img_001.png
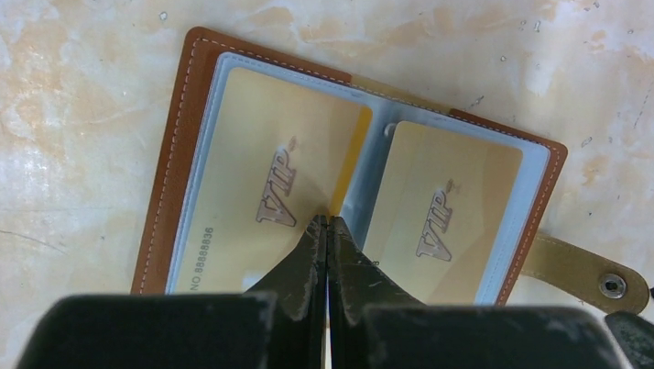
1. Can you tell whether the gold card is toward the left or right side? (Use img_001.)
right
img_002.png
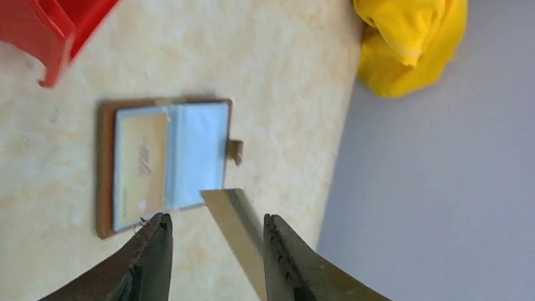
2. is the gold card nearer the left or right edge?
left
